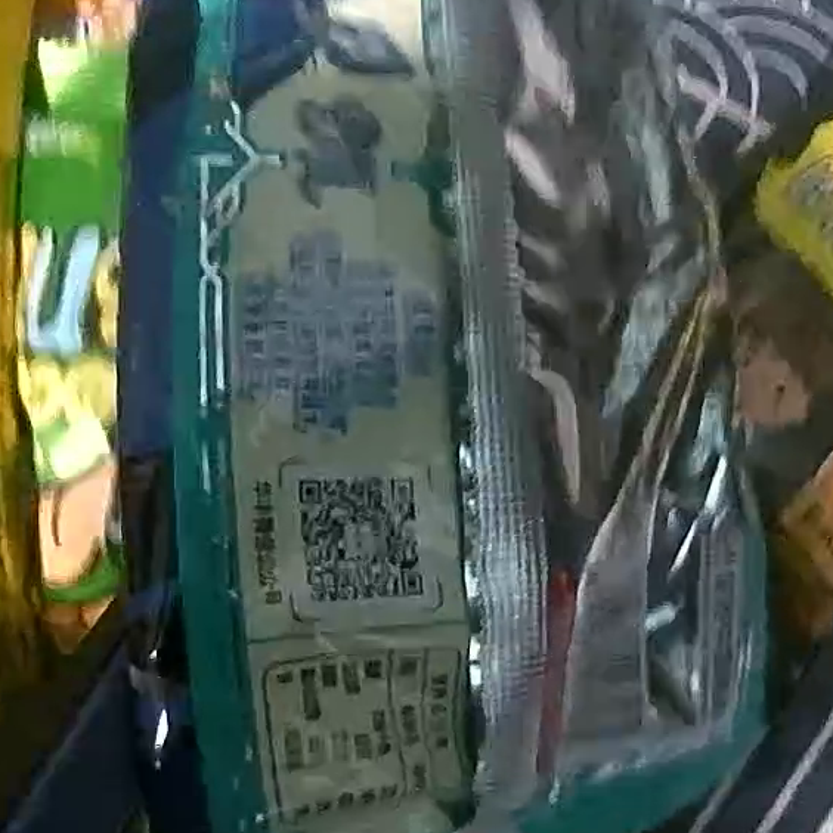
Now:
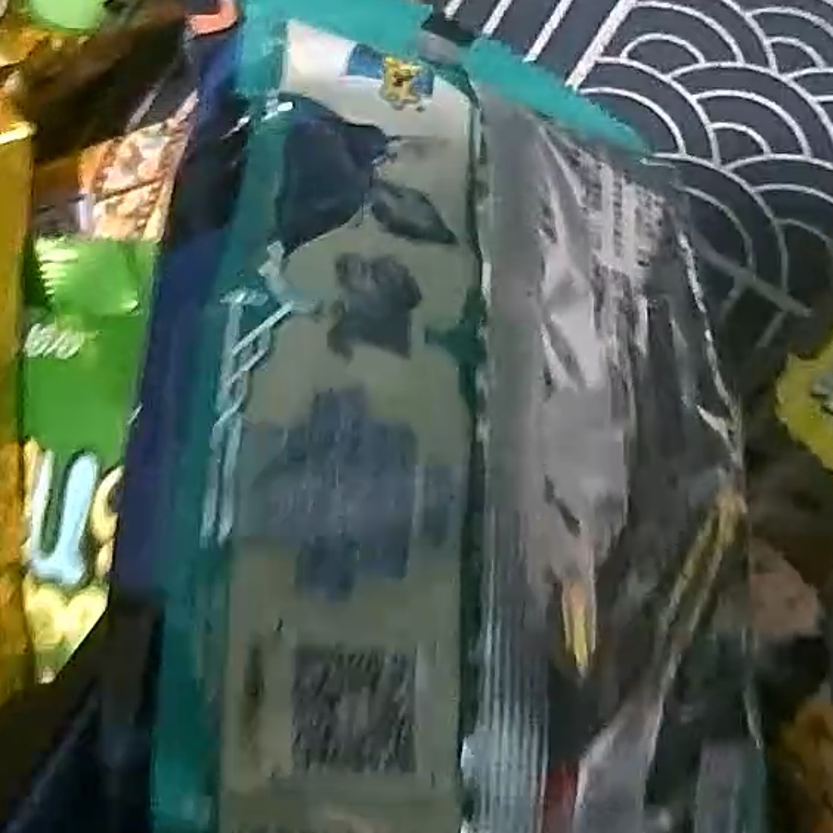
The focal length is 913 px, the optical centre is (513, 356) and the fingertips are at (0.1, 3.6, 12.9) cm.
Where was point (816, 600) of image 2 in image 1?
[803, 388]
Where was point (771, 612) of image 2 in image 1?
[761, 402]
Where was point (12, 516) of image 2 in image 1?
[7, 302]
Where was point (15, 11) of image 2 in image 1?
out of view
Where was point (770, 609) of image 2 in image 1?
[759, 399]
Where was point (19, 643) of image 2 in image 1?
[12, 425]
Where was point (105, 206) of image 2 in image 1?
[103, 24]
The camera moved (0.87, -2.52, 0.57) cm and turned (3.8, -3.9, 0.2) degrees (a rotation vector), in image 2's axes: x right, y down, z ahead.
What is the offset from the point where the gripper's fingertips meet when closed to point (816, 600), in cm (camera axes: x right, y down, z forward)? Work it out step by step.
Match in image 1: (803, 388)
Lens distortion: too large to triangulate
Depth by eye ≈ 13.5 cm
Right of the camera ≈ 4.8 cm
Down from the camera ≈ 3.8 cm
Offset = (right, down, depth) - fingertips = (4.8, 3.8, 13.5) - (0.1, 3.6, 12.9) = (4.7, 0.2, 0.6) cm
Between the fingers? maybe
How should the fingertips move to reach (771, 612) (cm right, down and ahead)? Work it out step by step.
Match in image 1: (761, 402)
Lens distortion: too large to triangulate
Depth by eye ≈ 13.6 cm
Right of the camera ≈ 4.1 cm
Down from the camera ≈ 4.0 cm
Offset = (right, down, depth) - fingertips = (4.1, 4.0, 13.6) - (0.1, 3.6, 12.9) = (4.0, 0.4, 0.7) cm
Between the fingers? maybe
